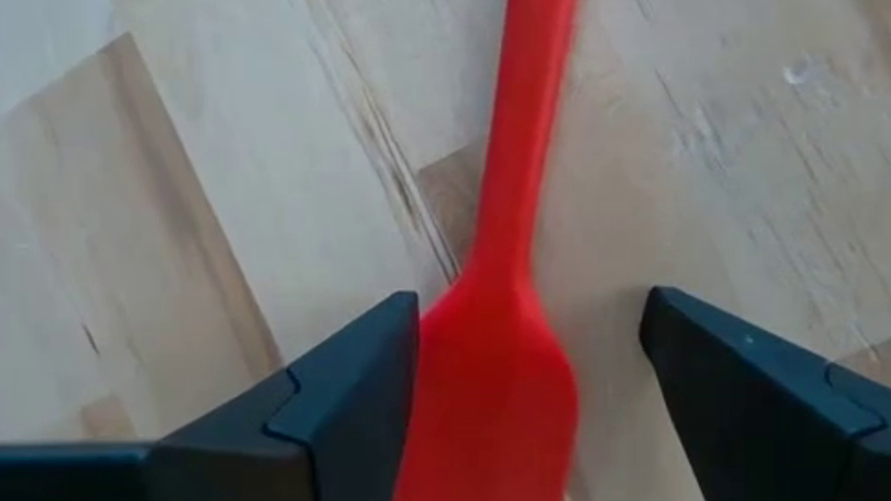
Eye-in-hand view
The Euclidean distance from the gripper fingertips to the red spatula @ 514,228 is 2 cm.
